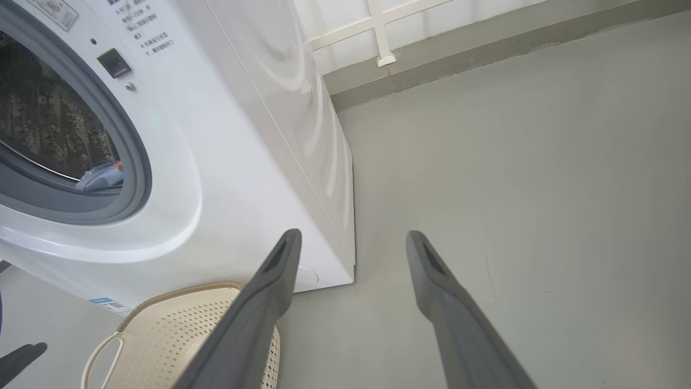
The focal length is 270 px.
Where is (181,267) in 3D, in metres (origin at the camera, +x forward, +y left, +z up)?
(0.440, 0.275, -0.121)

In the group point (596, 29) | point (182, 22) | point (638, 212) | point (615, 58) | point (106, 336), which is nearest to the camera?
point (182, 22)

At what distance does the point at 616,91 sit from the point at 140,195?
0.988 m

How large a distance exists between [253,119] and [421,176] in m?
0.458

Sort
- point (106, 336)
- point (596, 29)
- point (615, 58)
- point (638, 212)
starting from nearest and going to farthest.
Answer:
point (638, 212), point (106, 336), point (615, 58), point (596, 29)

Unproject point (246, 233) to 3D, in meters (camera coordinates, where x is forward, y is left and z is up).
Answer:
(0.377, 0.140, -0.054)

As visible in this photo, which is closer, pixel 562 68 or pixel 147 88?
pixel 147 88

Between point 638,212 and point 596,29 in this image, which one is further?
point 596,29

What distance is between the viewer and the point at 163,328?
49.1 cm

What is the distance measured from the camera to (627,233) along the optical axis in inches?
15.65

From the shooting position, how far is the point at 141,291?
49.9 centimetres

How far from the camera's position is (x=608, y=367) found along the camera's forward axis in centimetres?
30.4

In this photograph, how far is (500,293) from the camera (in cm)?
40.4

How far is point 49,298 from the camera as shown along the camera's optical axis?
0.816 m

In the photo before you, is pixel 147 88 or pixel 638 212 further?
pixel 638 212

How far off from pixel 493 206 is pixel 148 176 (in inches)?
22.07

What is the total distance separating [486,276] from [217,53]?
465 mm

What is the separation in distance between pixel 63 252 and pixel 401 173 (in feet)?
2.191

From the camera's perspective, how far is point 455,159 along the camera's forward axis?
25.20 inches

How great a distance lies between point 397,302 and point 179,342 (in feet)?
1.404

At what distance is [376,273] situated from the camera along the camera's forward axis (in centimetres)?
50.0

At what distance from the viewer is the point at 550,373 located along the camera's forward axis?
0.320m

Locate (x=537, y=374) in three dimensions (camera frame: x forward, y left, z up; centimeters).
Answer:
(32.4, -23.6, -22.2)
